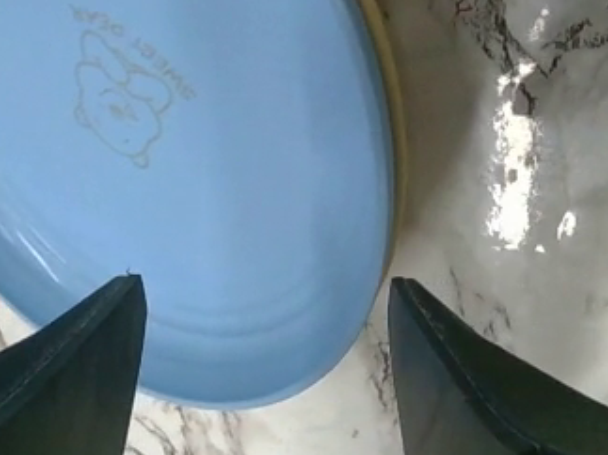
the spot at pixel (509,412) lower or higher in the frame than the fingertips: lower
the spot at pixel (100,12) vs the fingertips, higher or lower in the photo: higher
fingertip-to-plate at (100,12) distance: 104 mm
